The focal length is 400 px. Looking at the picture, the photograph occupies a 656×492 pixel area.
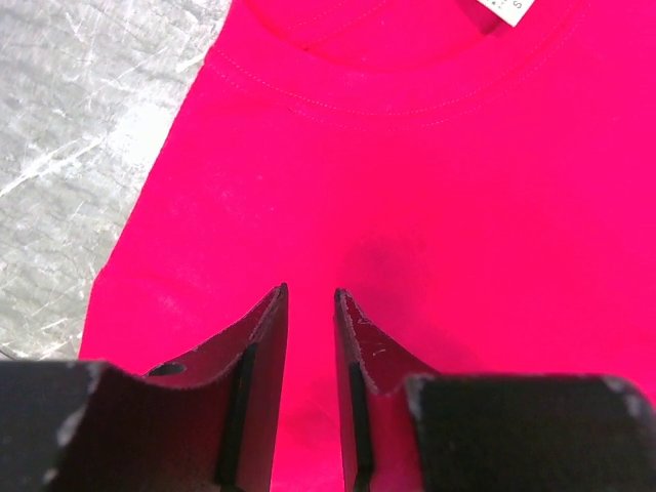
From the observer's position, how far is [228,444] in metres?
0.064

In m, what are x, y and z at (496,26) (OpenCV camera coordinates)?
(0.070, -0.092, 0.163)

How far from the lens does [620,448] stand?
1.17 inches

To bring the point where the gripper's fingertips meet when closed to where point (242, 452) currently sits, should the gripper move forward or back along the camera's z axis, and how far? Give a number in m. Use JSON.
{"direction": "back", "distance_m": 0.079}

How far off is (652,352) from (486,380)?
0.232m

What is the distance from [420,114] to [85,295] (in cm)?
18.8

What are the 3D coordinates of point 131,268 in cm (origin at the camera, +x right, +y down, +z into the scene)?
(-9.5, 0.9, 19.4)

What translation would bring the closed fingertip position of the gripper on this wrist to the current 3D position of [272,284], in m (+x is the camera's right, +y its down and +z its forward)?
(-0.021, 0.000, 0.050)

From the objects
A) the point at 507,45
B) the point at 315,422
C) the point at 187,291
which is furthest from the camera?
the point at 315,422

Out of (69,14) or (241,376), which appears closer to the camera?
(241,376)

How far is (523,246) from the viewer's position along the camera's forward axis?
190mm

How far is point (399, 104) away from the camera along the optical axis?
6.83 inches

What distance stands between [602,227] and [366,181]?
0.113m

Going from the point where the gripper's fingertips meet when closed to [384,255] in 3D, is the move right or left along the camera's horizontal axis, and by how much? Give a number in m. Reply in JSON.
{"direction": "right", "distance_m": 0.034}

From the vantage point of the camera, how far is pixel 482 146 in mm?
177

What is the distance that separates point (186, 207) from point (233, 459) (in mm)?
143

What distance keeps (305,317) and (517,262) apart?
4.20 inches

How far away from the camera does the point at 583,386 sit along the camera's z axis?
33 millimetres

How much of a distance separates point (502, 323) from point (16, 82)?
25.3cm

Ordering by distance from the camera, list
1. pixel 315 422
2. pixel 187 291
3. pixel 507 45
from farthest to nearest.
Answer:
pixel 315 422
pixel 187 291
pixel 507 45

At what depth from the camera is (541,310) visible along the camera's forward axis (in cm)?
19.8

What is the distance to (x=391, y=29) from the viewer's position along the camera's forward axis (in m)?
0.165

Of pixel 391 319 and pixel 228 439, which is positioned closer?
pixel 228 439

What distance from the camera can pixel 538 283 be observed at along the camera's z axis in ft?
0.639

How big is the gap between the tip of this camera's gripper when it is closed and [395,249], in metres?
0.060

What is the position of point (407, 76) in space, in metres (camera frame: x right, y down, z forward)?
(0.034, -0.073, 0.170)

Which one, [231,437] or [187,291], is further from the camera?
[187,291]
